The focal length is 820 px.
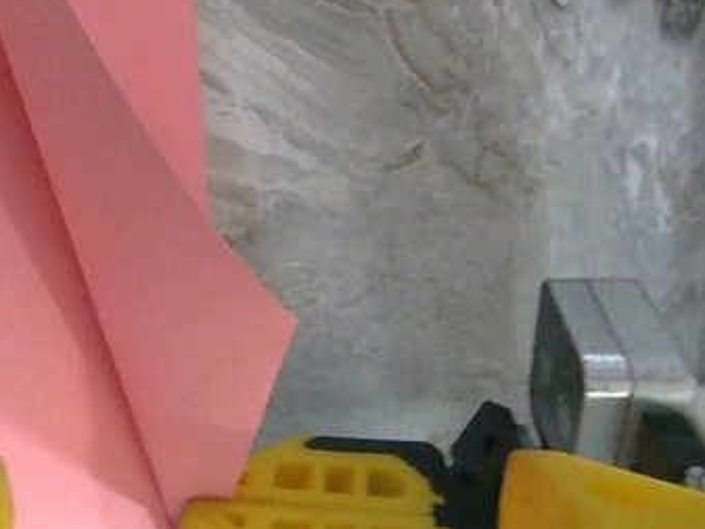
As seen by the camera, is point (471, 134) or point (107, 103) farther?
point (471, 134)

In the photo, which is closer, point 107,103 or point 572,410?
point 107,103

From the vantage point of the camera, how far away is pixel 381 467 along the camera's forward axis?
0.226 meters

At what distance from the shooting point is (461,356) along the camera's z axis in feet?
1.124

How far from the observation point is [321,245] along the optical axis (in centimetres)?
25.0

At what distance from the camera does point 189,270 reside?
0.163 metres

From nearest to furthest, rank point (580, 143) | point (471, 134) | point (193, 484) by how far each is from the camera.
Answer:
point (193, 484), point (471, 134), point (580, 143)

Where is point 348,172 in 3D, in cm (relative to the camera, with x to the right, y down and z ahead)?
(-0.2, -2.9, 25.5)

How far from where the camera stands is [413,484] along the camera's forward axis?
0.732 ft

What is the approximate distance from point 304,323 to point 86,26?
117mm

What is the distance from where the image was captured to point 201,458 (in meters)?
0.199

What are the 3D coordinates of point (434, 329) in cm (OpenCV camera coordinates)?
(3.0, 2.4, 32.0)

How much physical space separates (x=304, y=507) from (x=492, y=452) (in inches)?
2.38

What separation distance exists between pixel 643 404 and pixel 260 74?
0.119 metres

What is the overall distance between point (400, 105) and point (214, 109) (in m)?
0.086

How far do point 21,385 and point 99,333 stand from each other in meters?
0.021

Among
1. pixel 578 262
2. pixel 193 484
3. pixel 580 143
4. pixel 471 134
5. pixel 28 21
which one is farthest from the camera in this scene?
pixel 578 262

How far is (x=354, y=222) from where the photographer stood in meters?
0.262

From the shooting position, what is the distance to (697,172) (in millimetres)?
580

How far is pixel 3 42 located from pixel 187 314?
0.066 metres

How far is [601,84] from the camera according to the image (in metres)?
0.411

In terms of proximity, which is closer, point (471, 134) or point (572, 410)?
point (572, 410)

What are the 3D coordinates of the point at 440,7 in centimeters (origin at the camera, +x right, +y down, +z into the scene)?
(3.0, -8.8, 27.9)
